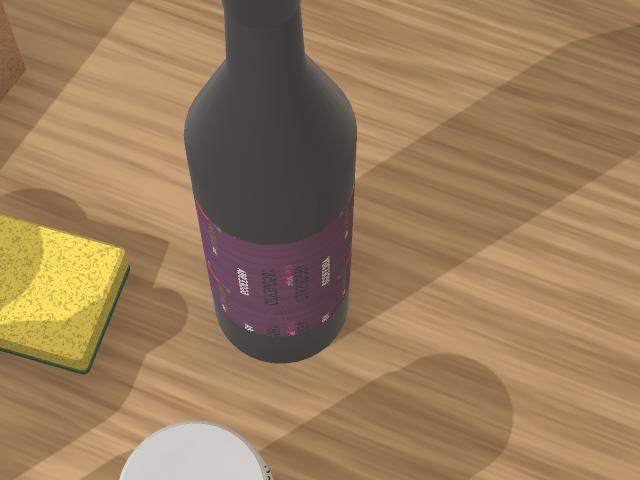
Operator: Estimate the distance between the camera and point (276, 95).
Robot: 0.52 m
Operator: Is point (235, 173) nearer than 0.4 m to the camera or not?
Robot: no
Operator: does point (365, 273) sit further than 1 m away from the lens
Robot: no
Operator: What's the depth of point (437, 145) in this frame?
Robot: 0.78 m
